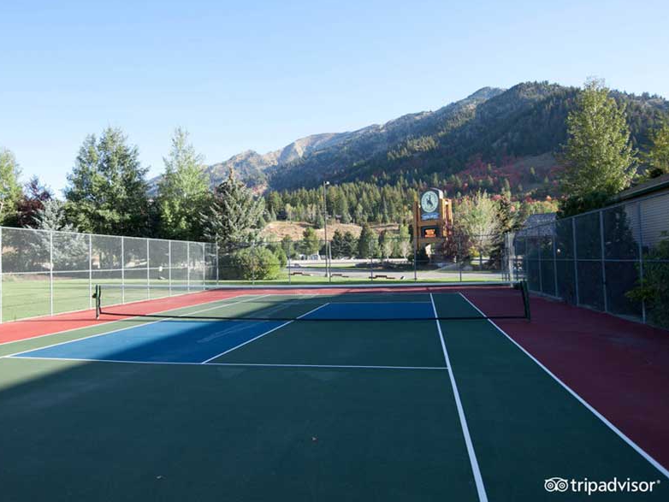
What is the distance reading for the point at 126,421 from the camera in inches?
211

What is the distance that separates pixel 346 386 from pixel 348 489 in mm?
3010

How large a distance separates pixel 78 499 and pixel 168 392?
2.95 m

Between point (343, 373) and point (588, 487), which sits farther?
point (343, 373)

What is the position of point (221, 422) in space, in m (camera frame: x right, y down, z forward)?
(-1.36, 2.06, 5.22)

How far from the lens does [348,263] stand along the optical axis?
60101mm

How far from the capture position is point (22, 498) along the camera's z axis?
3.63m

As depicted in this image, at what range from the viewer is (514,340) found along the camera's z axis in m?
9.89

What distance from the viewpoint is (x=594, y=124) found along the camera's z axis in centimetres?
2673

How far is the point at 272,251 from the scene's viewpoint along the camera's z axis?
3541 centimetres

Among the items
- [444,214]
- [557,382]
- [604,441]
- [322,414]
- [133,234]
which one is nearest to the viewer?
[604,441]

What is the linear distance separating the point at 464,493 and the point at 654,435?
2545 millimetres

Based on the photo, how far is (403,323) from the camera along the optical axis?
1266 centimetres

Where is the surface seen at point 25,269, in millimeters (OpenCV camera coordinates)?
(-24515, 1499, 34597)

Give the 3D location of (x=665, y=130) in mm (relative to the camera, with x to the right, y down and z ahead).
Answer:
(19788, -7215, 26393)

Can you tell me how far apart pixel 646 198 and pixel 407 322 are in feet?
21.6

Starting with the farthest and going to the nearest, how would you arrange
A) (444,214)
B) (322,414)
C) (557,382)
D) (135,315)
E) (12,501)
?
(444,214)
(135,315)
(557,382)
(322,414)
(12,501)

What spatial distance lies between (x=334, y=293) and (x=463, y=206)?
1505 inches

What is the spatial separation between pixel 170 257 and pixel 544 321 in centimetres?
1834

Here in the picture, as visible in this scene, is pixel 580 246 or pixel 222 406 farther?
pixel 580 246

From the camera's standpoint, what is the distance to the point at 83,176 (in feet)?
145

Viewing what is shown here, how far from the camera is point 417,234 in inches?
2091
